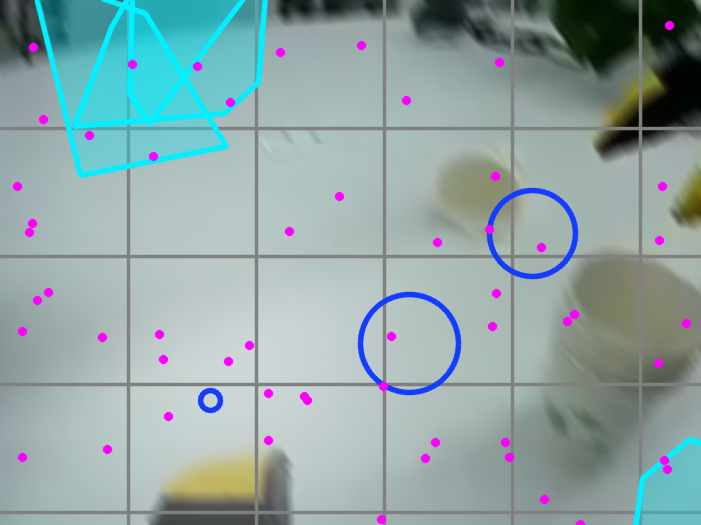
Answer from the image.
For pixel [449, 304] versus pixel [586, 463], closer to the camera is pixel [586, 463].
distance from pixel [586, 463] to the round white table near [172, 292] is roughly 303 millimeters
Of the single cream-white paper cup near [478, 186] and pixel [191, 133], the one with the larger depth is pixel [191, 133].
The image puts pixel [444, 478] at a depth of 256 millimeters.
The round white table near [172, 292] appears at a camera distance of 369 millimeters.
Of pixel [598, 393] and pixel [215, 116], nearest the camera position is pixel [598, 393].
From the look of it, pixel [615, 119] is 222 millimeters from the camera.
